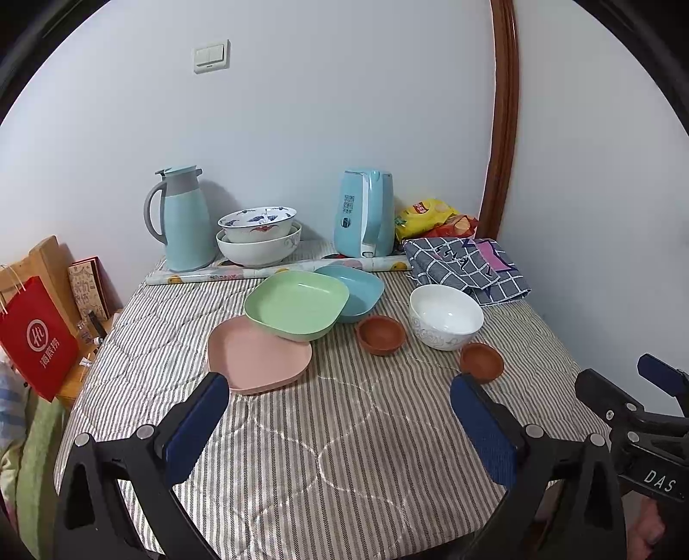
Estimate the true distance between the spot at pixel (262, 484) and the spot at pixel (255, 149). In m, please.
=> 0.67 meters
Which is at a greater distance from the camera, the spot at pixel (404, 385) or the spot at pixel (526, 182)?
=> the spot at pixel (526, 182)
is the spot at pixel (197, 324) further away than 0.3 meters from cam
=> yes
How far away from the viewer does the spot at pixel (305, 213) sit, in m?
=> 0.67 meters
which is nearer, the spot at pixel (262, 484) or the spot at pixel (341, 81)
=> the spot at pixel (262, 484)
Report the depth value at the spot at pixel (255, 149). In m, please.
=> 0.55 meters
